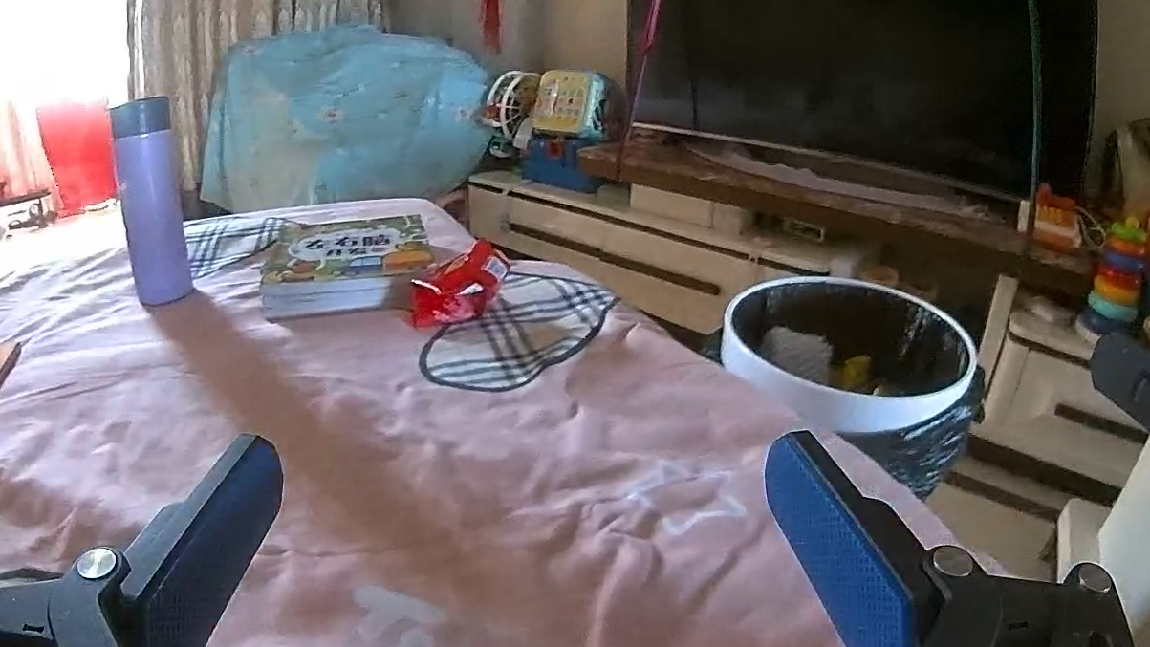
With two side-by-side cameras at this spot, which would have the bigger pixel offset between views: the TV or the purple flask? the purple flask
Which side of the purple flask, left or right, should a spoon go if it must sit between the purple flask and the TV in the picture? right
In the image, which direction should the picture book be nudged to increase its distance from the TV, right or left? left
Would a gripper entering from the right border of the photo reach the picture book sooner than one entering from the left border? no
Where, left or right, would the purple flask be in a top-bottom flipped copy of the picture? left
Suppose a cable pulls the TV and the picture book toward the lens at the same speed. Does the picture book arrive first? yes
